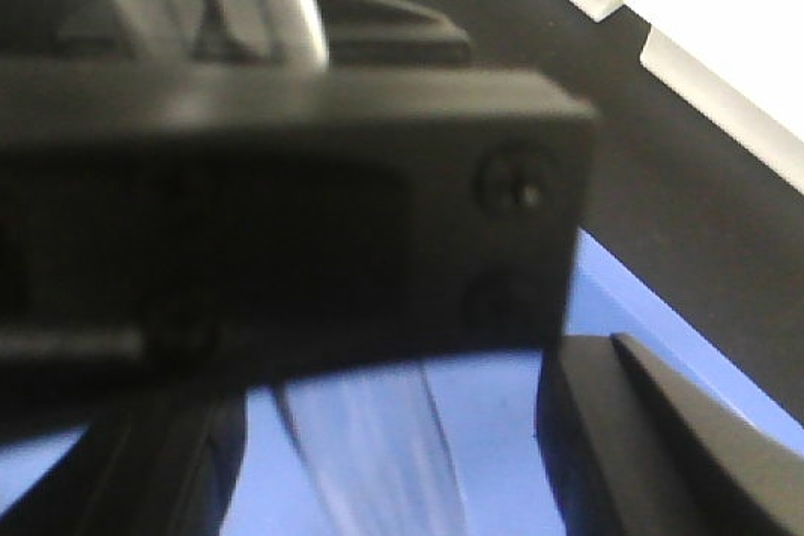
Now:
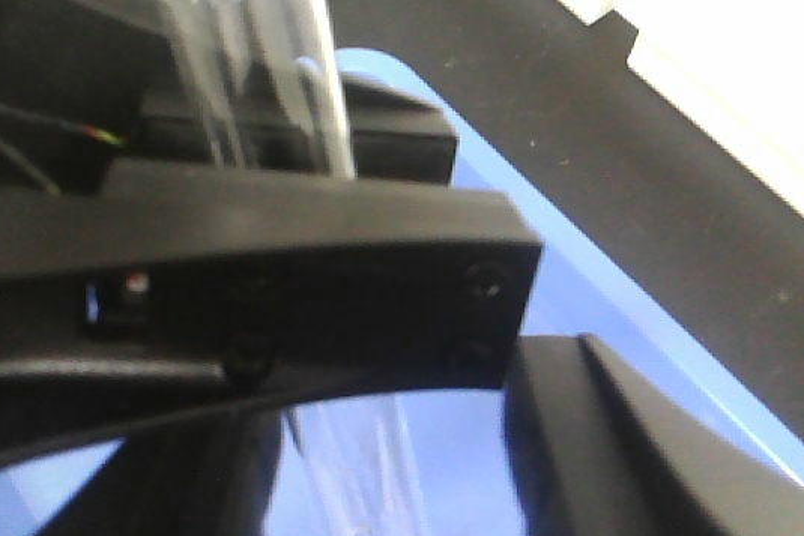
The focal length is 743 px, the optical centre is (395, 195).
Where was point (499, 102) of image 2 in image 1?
hidden
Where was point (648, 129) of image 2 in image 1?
[663, 130]
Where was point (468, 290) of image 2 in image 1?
moved
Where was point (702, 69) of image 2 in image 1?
[719, 66]
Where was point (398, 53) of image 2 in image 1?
hidden
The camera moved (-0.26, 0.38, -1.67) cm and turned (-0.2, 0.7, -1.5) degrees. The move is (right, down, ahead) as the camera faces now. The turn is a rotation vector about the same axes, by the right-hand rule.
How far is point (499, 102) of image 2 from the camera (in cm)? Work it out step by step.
Same point in image 1: hidden, so can't triangulate
Depth by eye ~ 39.9 cm
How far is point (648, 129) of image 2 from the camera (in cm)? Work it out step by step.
Same point in image 1: (663, 130)
Lens distortion: small
Without the rotation = (663, 130) rotated by (0.2, -0.7, 1.5) degrees = (654, 135)
Parallax in x = 654 - 648 = 6 px, too small to triangulate
Depth by eye ~ 39.0 cm
